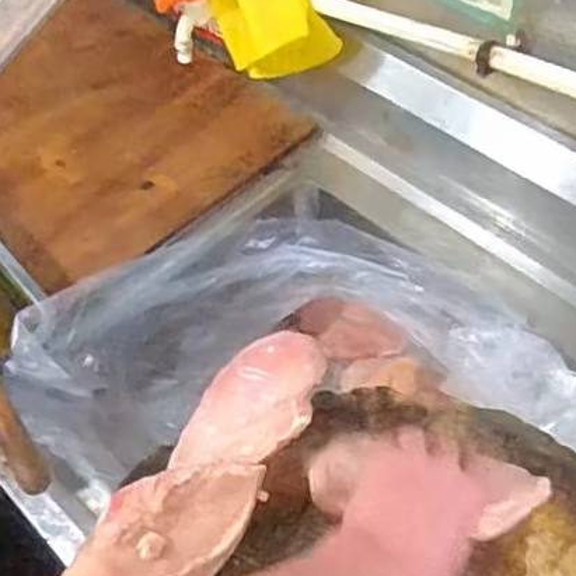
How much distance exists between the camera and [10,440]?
2.325 ft

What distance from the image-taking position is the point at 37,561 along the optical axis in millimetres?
792

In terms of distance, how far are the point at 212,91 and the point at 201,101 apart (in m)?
0.02

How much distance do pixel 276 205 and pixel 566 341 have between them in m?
0.36

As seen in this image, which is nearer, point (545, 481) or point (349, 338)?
point (545, 481)

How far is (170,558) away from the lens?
1.930ft

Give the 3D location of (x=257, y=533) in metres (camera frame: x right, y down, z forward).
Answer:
(-0.024, 0.193, 0.635)

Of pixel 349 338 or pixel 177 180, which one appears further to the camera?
pixel 349 338

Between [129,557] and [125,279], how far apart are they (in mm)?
356

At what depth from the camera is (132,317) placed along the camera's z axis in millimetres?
865

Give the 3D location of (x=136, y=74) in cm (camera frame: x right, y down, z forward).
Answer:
(-19.0, -26.8, 103.6)

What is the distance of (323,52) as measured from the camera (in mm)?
875

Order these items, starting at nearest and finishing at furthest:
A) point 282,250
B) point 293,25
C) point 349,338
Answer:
1. point 293,25
2. point 282,250
3. point 349,338

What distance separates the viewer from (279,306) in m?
1.01

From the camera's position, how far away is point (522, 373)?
2.697ft

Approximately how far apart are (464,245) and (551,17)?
28.1 centimetres

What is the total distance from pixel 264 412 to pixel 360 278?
0.33 m

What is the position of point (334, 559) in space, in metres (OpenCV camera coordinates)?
(0.028, 0.163, 0.484)

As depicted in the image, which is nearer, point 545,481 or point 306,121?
point 545,481

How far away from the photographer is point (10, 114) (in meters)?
1.00

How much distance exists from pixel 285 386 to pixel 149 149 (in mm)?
443

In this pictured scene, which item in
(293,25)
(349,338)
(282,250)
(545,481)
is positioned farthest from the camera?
(349,338)

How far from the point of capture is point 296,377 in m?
0.65
